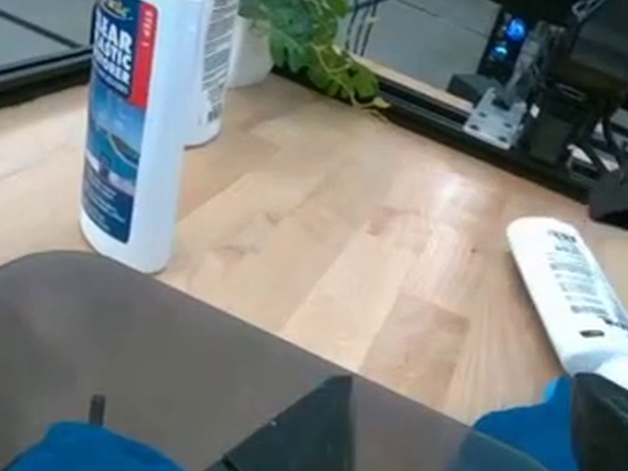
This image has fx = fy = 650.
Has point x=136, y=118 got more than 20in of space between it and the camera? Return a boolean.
false
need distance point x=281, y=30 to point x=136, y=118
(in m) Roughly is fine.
0.26
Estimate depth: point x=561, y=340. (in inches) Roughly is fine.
14
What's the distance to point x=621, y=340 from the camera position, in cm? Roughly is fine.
36
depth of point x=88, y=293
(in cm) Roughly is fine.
23
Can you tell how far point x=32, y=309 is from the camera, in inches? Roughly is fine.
9
